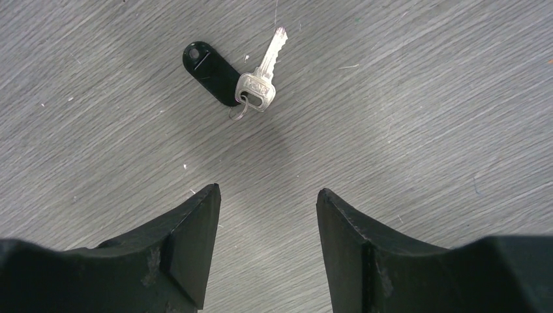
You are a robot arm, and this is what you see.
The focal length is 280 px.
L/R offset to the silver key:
0.3 in left.
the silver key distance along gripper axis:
2.9 in.
